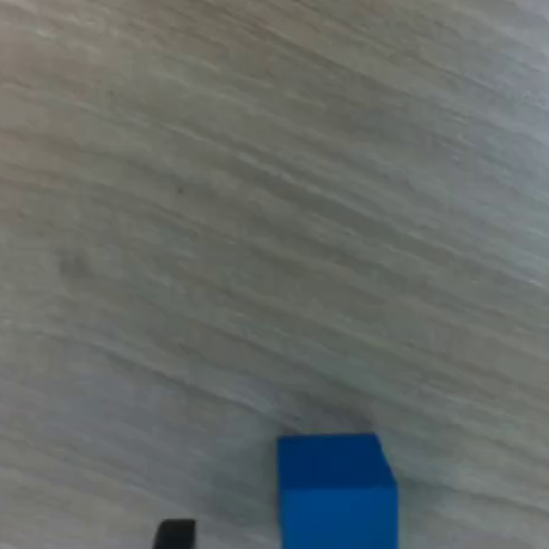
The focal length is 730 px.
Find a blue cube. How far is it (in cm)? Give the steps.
Location: (339, 494)
Endpoints: (280, 501), (397, 501)
Apparent span = 397 − 280 = 117 px
Physical span ≈ 2.5 cm
Depth = focal length × physical span ÷ apparent span = 730 × 2.5 ÷ 117 = 15.6 cm
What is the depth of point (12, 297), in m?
0.170
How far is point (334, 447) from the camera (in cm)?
17.5
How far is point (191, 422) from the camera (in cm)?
18.0
